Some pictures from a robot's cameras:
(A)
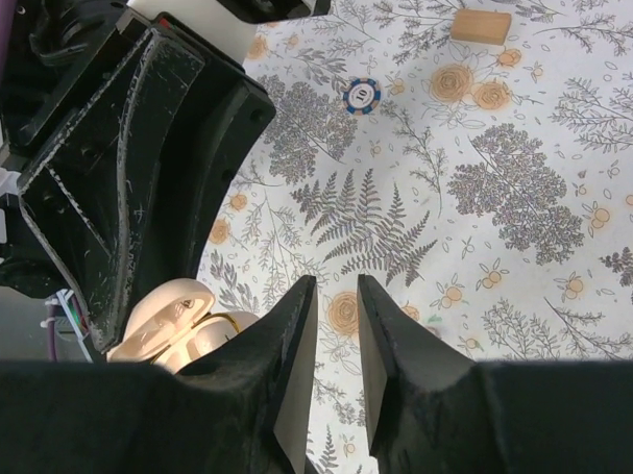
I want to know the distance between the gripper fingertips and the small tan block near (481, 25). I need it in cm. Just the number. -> 36.6
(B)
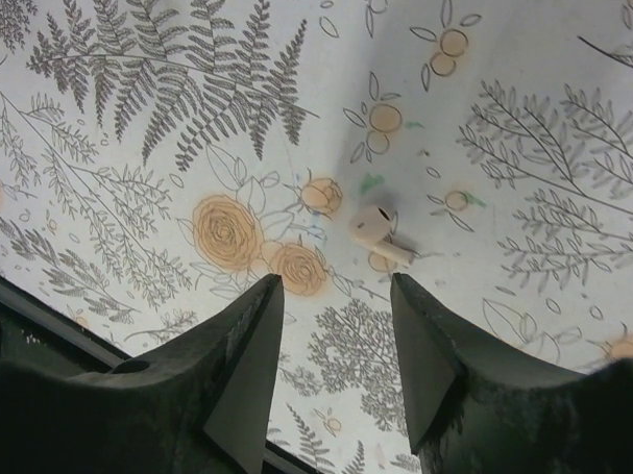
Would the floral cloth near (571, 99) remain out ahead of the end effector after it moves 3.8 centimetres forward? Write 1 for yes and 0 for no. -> 1
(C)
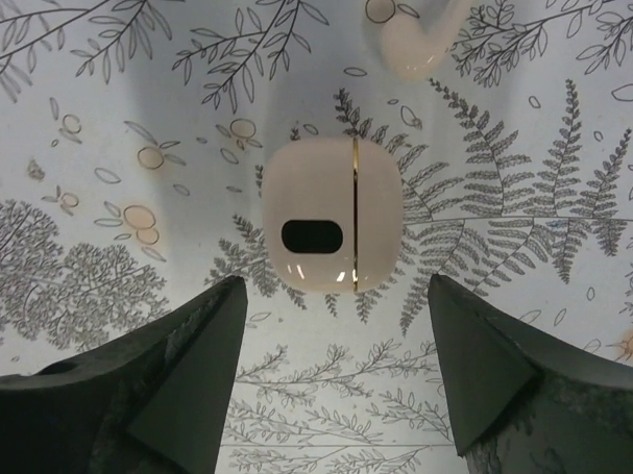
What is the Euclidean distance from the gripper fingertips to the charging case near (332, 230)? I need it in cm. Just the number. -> 2.2
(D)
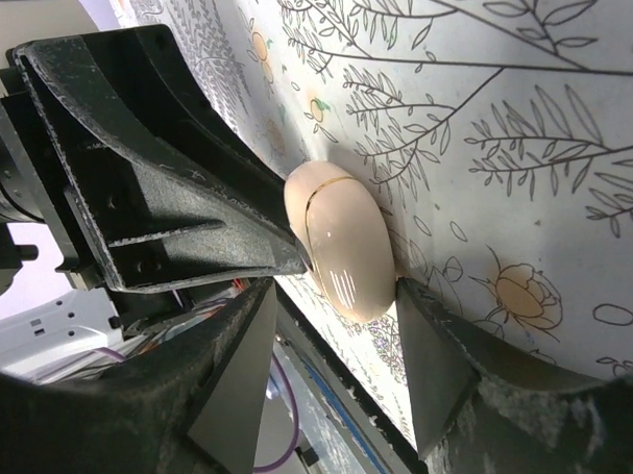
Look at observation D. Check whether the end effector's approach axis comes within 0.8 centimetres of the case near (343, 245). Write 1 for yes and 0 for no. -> 0
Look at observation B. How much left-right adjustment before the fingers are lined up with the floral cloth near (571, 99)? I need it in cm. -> right by 8.0
